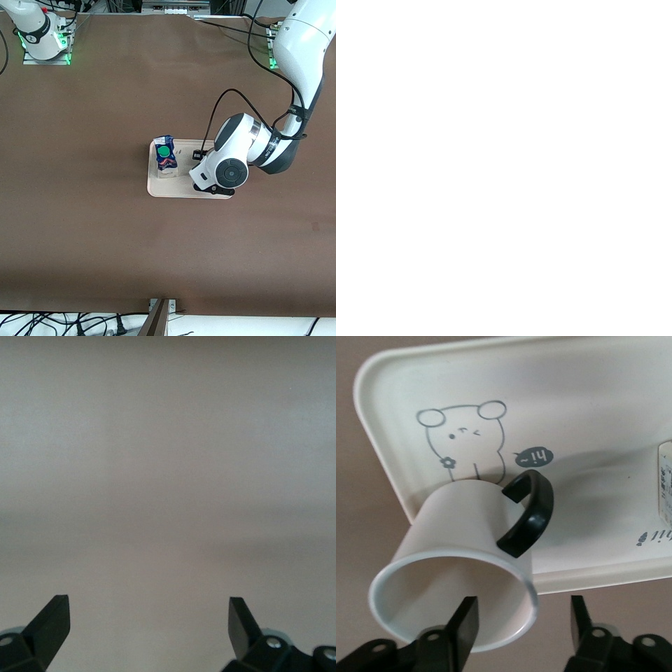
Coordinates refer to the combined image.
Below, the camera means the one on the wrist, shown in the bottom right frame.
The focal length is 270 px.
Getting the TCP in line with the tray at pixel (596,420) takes 4.8 cm right and 12.0 cm up.
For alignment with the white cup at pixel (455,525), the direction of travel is left.
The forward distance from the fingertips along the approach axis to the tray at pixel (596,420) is 3.5 cm.
